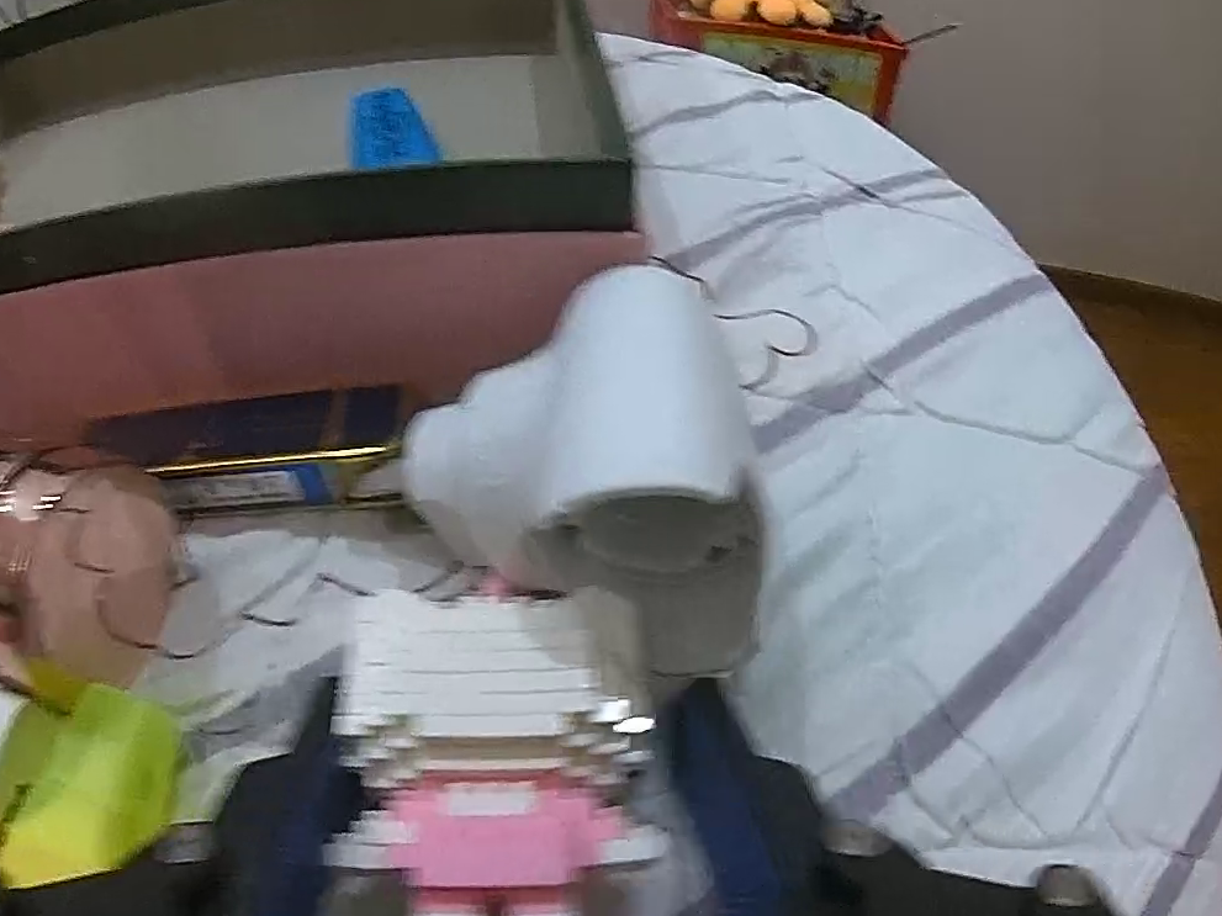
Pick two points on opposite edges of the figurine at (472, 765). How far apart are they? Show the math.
True span ~ 3.8 cm
Endpoints: (353, 764), (635, 768)
Span in pixels = sqrt((635 - 353)**2 + (768 - 764)**2) = 282 px
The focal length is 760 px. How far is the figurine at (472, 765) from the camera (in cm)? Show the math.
Distance from the camera = focal length * true span / span in pixels = 760 * 3.8 / 282 = 10.2 cm
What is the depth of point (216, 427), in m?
0.145
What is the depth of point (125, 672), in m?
0.123
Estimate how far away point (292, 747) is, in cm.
9.5
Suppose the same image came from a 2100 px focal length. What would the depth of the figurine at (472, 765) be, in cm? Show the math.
Distance from the camera = focal length * true span / span in pixels = 2100 * 3.8 / 282 = 28.3 cm
